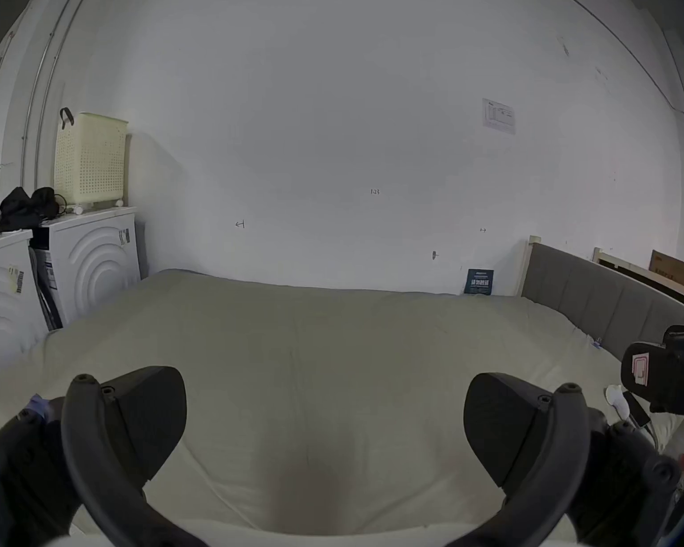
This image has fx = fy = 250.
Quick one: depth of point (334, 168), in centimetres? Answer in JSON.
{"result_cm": 107.9}
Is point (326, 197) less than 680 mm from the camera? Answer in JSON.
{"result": false}
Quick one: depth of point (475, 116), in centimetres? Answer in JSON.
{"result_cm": 100.7}
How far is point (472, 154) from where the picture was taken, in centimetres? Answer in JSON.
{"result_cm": 107.2}
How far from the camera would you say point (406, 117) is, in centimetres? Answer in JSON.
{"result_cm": 101.1}
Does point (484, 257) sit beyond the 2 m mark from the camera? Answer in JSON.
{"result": false}
